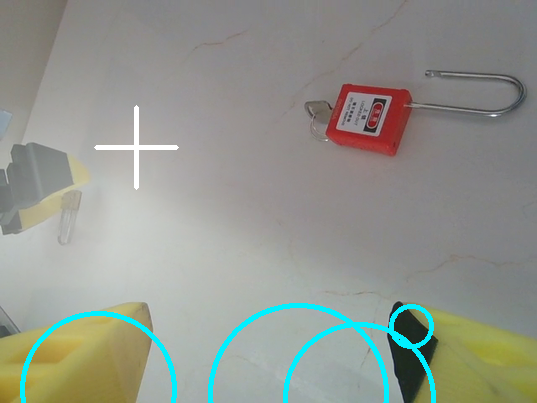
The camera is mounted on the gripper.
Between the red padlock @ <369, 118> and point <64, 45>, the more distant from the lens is point <64, 45>.
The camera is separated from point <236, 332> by 0.259 meters.
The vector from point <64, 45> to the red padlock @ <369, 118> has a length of 0.583 meters.
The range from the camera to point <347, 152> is 0.237 meters.
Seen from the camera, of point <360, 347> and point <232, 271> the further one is point <232, 271>.
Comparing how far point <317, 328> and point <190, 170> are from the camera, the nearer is point <317, 328>.
